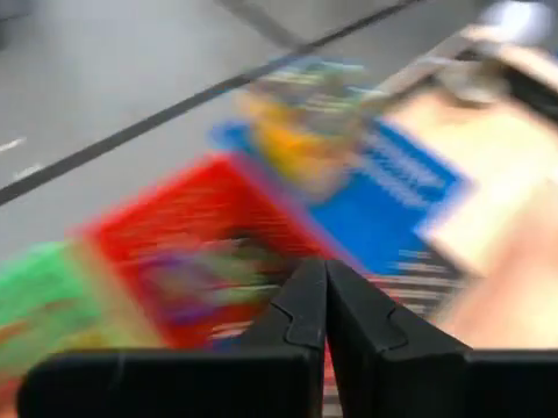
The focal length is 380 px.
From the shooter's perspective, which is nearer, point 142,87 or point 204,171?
point 204,171

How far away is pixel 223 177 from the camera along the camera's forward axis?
27.2 centimetres

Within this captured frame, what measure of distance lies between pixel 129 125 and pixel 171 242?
62.84 inches

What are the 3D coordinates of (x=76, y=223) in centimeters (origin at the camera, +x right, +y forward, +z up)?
(-74.4, 139.7, -5.4)

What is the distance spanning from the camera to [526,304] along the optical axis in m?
0.428

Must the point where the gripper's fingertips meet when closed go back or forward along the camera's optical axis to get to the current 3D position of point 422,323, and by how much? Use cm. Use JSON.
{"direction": "back", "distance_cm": 4.3}

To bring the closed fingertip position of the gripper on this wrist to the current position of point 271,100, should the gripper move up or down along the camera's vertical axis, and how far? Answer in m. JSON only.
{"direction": "up", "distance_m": 0.088}

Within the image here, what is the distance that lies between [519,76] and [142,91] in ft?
5.348

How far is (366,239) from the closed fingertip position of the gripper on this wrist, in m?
0.196

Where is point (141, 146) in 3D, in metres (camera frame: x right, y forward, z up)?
(-0.589, 1.628, 0.266)

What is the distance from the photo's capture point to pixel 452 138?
1.884 feet

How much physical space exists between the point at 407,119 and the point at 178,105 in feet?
4.658

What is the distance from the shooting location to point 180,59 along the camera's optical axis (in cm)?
198.7

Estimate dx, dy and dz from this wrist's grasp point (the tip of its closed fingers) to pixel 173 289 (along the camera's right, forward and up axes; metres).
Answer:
(-0.078, 0.124, -0.030)

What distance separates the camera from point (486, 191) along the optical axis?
1.710 feet

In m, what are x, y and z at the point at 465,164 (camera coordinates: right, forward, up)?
(0.275, 0.546, 0.066)

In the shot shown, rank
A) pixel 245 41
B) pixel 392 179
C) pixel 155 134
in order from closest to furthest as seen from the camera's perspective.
pixel 392 179
pixel 155 134
pixel 245 41

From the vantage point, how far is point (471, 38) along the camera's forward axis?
679 mm

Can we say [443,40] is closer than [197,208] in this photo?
No

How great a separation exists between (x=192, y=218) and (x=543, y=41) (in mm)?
2938

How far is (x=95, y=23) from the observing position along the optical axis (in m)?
2.106

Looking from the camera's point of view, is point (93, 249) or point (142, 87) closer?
point (93, 249)

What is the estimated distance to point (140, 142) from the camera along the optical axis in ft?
5.394

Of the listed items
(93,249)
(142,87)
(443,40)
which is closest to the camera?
(93,249)

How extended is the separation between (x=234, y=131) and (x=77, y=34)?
2.228m

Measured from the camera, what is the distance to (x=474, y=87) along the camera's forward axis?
0.621 metres

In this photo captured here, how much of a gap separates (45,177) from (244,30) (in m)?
1.348
